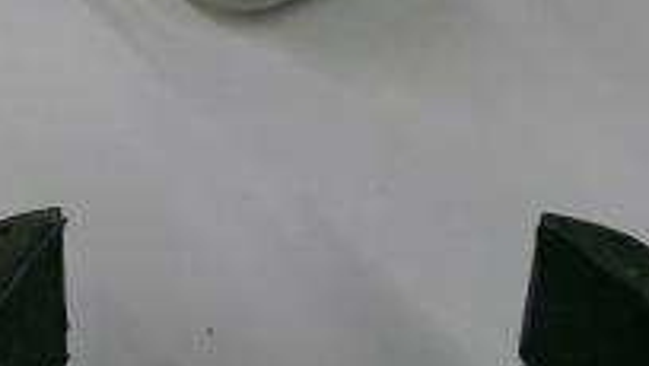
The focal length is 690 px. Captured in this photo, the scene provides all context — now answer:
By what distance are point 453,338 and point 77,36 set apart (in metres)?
0.13

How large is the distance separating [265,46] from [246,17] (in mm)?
14

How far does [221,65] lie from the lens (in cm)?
20.4

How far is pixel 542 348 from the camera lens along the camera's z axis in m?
0.10

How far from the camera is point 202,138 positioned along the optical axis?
0.604ft

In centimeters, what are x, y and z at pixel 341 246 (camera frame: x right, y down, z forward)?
(0.4, 1.6, 17.8)

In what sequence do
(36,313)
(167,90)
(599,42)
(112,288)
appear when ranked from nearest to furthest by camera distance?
(36,313) < (112,288) < (167,90) < (599,42)

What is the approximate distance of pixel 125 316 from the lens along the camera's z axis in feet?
0.48

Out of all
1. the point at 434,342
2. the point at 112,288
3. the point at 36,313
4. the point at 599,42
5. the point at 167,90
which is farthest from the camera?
the point at 599,42

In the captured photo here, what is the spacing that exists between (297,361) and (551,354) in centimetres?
7.0

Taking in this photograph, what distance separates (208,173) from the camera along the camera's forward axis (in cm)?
17.8

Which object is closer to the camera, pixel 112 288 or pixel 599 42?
pixel 112 288

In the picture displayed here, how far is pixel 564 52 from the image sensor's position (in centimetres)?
27.2

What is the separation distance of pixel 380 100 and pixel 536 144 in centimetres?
5.3

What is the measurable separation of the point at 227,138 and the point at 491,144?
85mm

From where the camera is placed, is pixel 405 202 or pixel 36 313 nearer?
pixel 36 313

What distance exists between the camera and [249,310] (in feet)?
0.52

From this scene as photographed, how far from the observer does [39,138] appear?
0.17m

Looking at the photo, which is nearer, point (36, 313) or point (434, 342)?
point (36, 313)

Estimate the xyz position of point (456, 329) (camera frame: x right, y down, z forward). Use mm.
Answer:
(31, 36, 174)

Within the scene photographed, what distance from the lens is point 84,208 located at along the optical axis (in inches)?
6.22

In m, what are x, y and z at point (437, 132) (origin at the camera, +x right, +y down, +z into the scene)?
(0.033, -0.015, 0.219)
